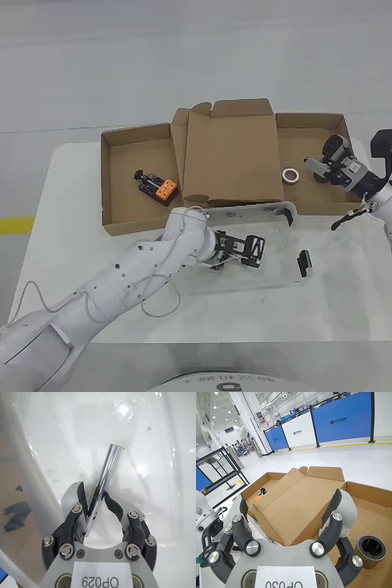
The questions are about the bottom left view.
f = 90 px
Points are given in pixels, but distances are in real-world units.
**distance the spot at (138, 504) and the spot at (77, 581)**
About 10.2 centimeters

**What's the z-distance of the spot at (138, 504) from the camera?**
About 11.7 centimeters

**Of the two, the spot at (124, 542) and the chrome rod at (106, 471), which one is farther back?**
The chrome rod at (106, 471)

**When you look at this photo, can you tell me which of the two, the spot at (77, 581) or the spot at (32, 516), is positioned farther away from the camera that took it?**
The spot at (32, 516)

